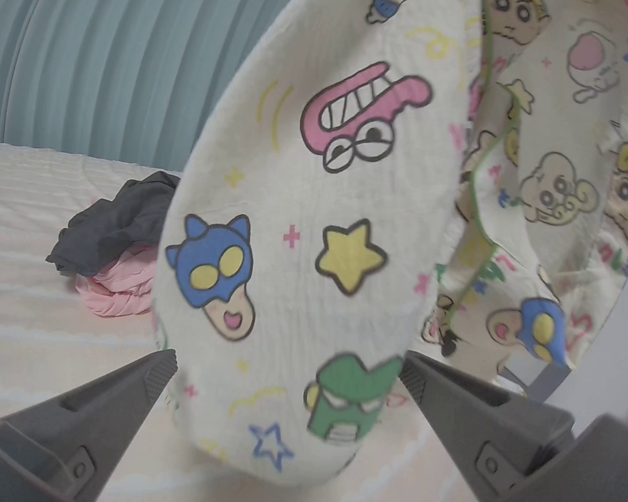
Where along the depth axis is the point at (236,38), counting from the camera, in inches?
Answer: About 41 inches.
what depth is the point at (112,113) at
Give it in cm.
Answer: About 85 centimetres.
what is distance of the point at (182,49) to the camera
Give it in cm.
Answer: About 88 centimetres.
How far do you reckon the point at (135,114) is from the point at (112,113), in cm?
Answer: About 13 centimetres.
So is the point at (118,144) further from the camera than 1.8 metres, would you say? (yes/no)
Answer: No.
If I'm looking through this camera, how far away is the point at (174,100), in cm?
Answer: About 102 centimetres.
